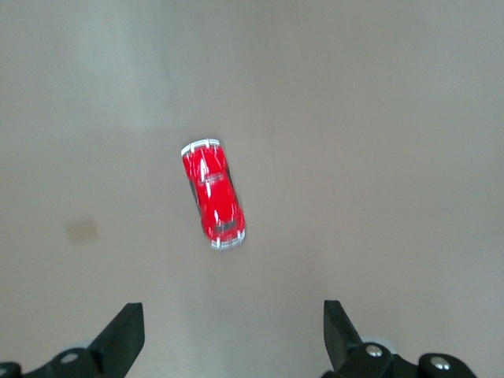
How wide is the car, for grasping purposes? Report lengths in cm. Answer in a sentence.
I'd put it at 4.4 cm.
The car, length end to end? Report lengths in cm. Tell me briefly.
around 12.3 cm
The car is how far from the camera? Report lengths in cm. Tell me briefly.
Around 31.8 cm.
